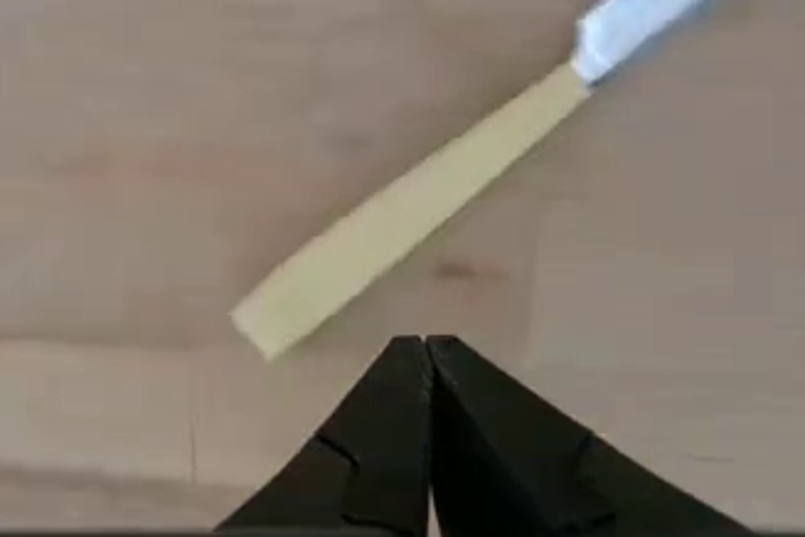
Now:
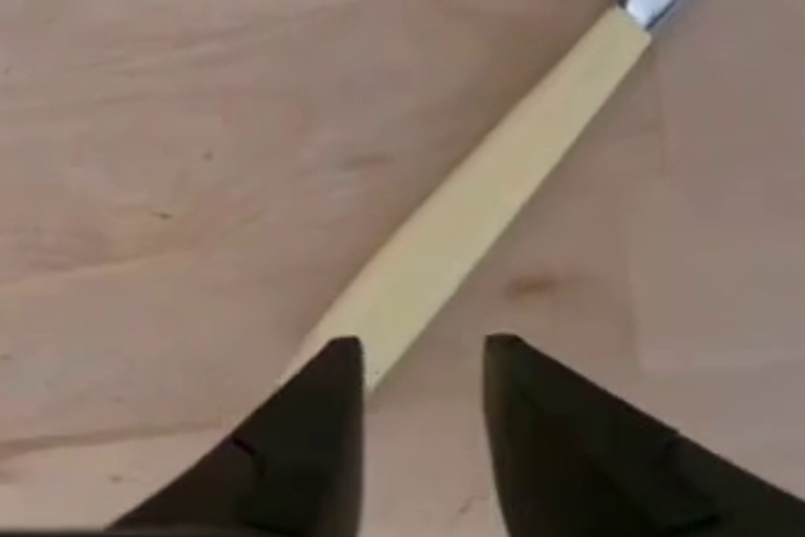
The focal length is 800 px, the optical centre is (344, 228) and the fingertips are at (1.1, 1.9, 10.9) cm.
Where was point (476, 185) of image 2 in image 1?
[431, 179]
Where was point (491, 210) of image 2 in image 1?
[437, 201]
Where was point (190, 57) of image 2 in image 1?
[229, 26]
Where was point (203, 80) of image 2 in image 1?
[233, 46]
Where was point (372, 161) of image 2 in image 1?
[354, 142]
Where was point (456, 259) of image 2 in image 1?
[400, 236]
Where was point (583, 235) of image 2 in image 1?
[502, 237]
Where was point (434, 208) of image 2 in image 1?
[393, 191]
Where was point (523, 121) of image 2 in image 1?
[479, 136]
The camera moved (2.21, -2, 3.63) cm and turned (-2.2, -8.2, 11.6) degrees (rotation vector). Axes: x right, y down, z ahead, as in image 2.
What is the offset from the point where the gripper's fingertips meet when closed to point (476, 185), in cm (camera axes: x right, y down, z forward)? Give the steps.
Match in image 1: (431, 179)
Lens distortion: small
Without the rotation = (431, 179) rotated by (2.2, 8.2, -11.6) degrees = (534, 118)
Shift in y = 118 - 185 = -67 px
Pixels from centre = 118 - 228 = -110 px
Depth = (focal length * move down - pixels from centre * move ahead) / shift = (800 * (-2) - (-110) * 3.63) / (-67) = (-1600 - (-399.3)) / (-67) = -1200.7 / (-67) = 17.9 cm
Right of the camera = (x - centre x) * depth / focal length = (476 - 344) * 17.9 / 800 = 3.0 cm
Down from the camera = (y - centre y) * depth / focal length = (185 - 228) * 17.9 / 800 = -1.0 cm
Offset = (right, down, depth) - fingertips = (3.0, -1.0, 17.9) - (1.1, 1.9, 10.9) = (1.9, -2.9, 7.0) cm
Would the fingertips close on that exact spot? no
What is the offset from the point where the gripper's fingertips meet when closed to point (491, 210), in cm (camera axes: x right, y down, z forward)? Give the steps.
Match in image 1: (437, 201)
Lens distortion: small
Without the rotation = (437, 201) rotated by (2.2, 8.2, -11.6) degrees = (545, 139)
Shift in y = 139 - 210 = -71 px
Pixels from centre = 139 - 228 = -89 px
Depth = (focal length * move down - pixels from centre * move ahead) / shift = (800 * (-2) - (-89) * 3.63) / (-71) = (-1600 - (-323.07)) / (-71) = -1276.93 / (-71) = 18.0 cm
Right of the camera = (x - centre x) * depth / focal length = (491 - 344) * 18.0 / 800 = 3.3 cm
Down from the camera = (y - centre y) * depth / focal length = (210 - 228) * 18.0 / 800 = -0.4 cm
Offset = (right, down, depth) - fingertips = (3.3, -0.4, 18.0) - (1.1, 1.9, 10.9) = (2.2, -2.3, 7.1) cm
Would the fingertips close on that exact spot? no
